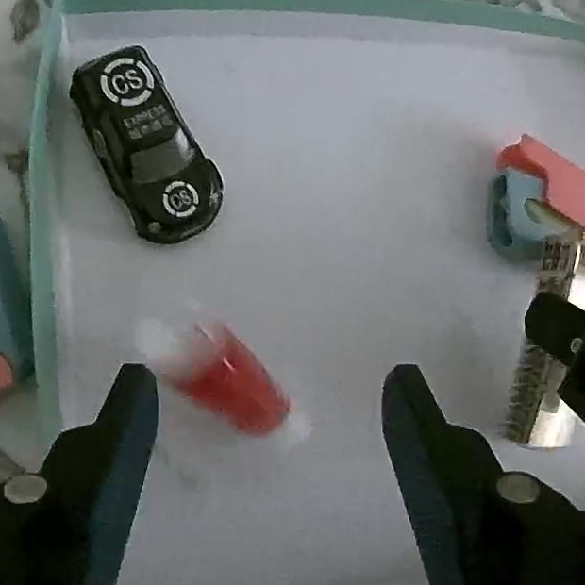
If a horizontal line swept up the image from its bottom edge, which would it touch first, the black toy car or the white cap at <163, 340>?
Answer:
The white cap.
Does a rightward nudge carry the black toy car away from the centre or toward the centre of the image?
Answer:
Toward the centre.
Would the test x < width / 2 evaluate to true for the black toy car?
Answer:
Yes.
